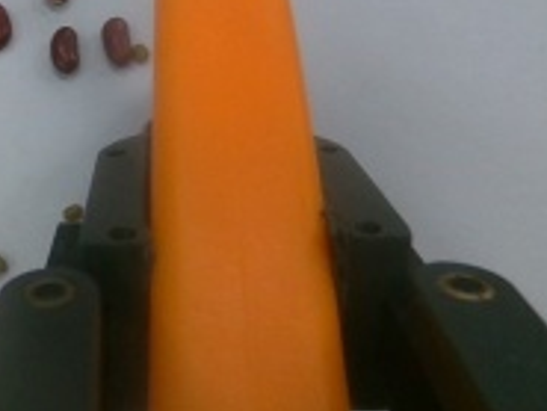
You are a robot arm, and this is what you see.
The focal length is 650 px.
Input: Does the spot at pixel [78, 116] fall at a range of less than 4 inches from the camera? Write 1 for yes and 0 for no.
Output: 0
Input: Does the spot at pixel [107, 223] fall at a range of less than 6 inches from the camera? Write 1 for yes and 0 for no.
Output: 1
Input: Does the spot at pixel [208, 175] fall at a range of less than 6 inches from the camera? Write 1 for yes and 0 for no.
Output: 1
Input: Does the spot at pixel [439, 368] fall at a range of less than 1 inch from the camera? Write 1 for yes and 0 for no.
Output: 0
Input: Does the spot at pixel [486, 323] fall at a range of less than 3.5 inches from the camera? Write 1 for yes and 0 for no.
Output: 1
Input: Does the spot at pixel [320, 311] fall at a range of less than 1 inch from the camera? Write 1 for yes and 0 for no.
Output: 0
